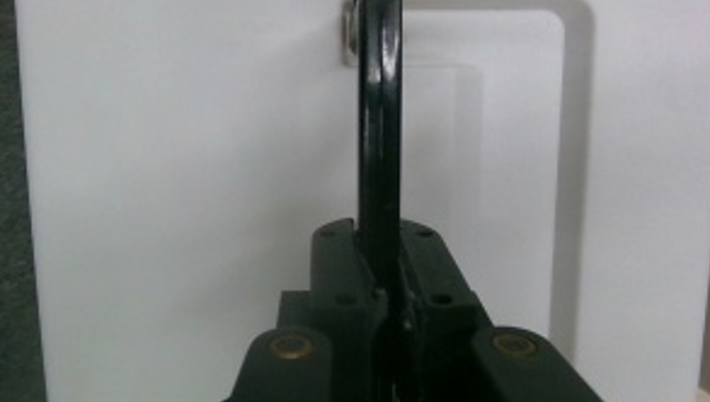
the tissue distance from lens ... not in this picture
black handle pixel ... <379, 98>
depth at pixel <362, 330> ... 0.08 meters
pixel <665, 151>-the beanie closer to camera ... no beanie in this image
